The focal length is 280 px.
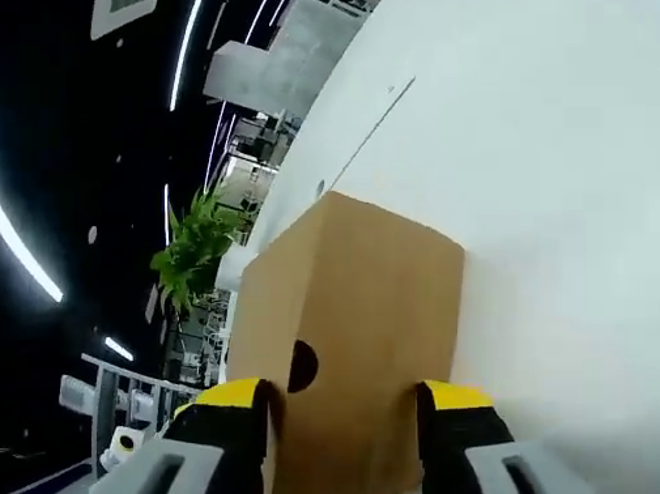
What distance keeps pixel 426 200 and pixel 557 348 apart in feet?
0.547

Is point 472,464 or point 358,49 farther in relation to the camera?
point 358,49

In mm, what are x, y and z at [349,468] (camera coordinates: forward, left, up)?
(93, -9, -99)

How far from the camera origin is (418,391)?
0.110 m

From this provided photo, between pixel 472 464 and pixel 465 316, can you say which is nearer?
pixel 472 464

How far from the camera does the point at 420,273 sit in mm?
134

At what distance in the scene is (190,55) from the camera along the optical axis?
3292 millimetres

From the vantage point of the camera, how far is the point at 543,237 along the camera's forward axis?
0.123 metres

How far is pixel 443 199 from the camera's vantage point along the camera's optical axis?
213 millimetres

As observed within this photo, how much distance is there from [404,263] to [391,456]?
0.321 feet

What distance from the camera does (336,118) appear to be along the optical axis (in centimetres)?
58.6

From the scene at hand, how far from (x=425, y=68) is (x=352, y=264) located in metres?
0.308

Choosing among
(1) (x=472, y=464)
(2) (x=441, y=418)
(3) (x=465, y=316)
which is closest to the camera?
(1) (x=472, y=464)

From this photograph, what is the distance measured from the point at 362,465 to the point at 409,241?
11.4 cm

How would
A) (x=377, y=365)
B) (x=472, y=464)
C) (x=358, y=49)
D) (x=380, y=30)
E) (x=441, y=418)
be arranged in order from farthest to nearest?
(x=358, y=49), (x=380, y=30), (x=377, y=365), (x=441, y=418), (x=472, y=464)

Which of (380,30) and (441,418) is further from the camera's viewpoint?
(380,30)

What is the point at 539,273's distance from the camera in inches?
4.73

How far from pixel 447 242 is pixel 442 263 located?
0.073ft

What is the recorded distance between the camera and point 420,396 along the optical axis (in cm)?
10.4

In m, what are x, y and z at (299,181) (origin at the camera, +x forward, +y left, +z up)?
(0.748, 0.083, 0.185)

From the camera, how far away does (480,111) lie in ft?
0.616

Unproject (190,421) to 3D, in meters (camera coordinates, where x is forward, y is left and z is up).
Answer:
(0.071, 0.049, -0.060)

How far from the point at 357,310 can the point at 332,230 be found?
0.119 feet
